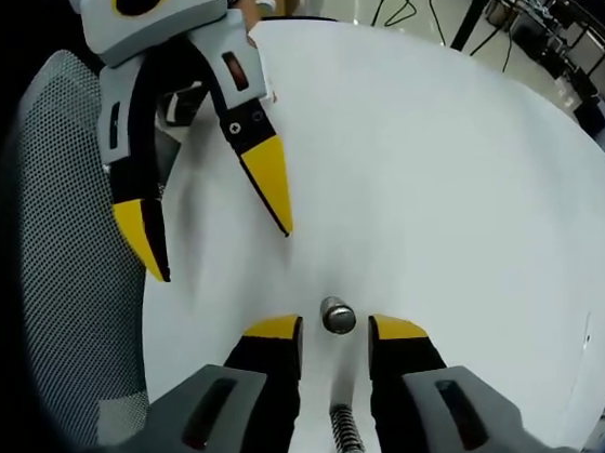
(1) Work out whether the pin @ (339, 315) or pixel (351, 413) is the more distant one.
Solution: pixel (351, 413)
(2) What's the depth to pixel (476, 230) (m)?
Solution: 0.157 m
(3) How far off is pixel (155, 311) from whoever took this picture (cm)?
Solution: 15.4 cm
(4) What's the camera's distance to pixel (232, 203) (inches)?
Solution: 6.9 in
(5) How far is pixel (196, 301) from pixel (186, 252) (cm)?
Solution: 3.9 cm
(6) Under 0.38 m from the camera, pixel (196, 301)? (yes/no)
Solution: yes
